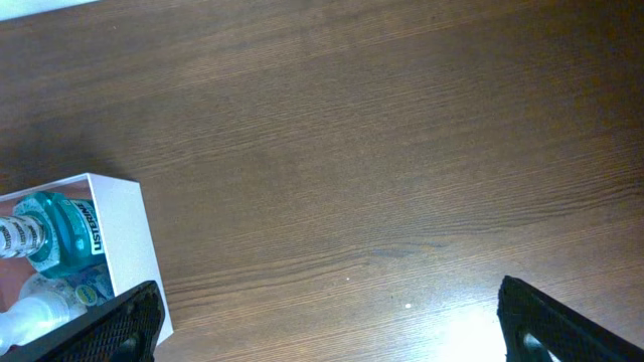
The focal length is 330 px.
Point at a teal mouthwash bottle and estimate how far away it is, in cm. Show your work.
Location: (50, 234)
Opposite edges: (52, 193), (52, 278)
Size in the image = 278 - 193 = 85 px
Real size: about 7.4 cm
Depth = focal length * real size / size in the image = 330 * 7.4 / 85 = 28.7 cm
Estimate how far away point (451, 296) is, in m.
0.395
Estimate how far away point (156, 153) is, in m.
0.415
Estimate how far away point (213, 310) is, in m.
0.392
